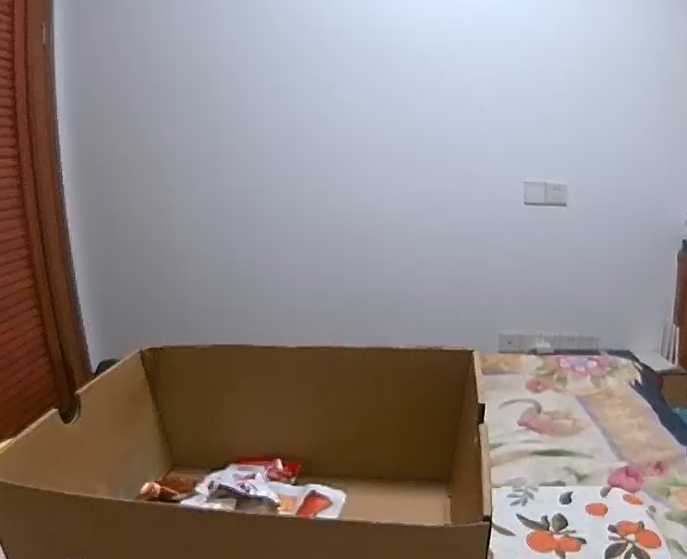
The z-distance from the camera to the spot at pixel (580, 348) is 85.1 inches.
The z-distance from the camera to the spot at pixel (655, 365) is 79.0 inches.
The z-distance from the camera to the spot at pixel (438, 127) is 81.0 inches.
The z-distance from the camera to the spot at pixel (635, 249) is 81.0 inches.
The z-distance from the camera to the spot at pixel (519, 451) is 40.8 inches.
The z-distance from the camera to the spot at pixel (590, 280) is 83.0 inches.
